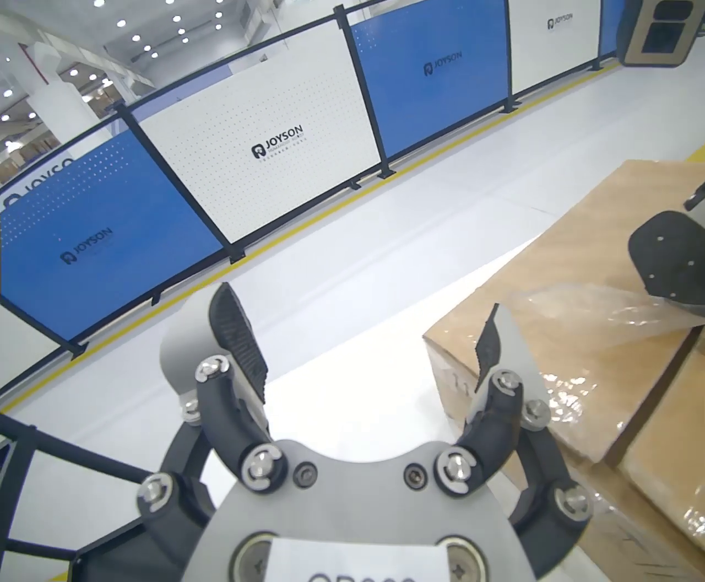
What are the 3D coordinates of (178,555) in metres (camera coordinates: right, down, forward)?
(-0.037, 0.054, 0.048)

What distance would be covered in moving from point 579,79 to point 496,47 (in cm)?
135.5

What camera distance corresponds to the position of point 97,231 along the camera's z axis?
1623mm

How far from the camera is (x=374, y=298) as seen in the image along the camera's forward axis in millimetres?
1319

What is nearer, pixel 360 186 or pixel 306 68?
pixel 306 68

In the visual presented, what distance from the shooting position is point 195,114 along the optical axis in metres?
1.581

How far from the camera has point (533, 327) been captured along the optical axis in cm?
16.7

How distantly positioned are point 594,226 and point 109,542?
99.8cm

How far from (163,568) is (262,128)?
2.154 m

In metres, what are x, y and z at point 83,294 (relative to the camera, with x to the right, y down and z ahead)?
(-1.969, 0.025, 1.763)

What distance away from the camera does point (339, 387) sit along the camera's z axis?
1.226 feet

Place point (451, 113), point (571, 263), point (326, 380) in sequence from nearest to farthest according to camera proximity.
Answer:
1. point (571, 263)
2. point (326, 380)
3. point (451, 113)

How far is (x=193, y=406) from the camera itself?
8.0cm

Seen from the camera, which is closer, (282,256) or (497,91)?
(282,256)

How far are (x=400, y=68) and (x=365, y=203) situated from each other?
1.057 m

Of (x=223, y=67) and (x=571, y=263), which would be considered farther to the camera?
(x=223, y=67)

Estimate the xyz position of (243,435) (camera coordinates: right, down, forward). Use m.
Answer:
(-0.032, 0.039, 0.070)

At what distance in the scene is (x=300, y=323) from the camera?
1372 millimetres

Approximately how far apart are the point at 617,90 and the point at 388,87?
222.8cm

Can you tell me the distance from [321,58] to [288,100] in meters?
0.353

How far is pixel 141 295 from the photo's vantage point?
77.76 inches

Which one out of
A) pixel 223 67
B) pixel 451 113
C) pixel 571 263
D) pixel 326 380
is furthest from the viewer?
pixel 451 113

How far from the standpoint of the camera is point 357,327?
4.000ft
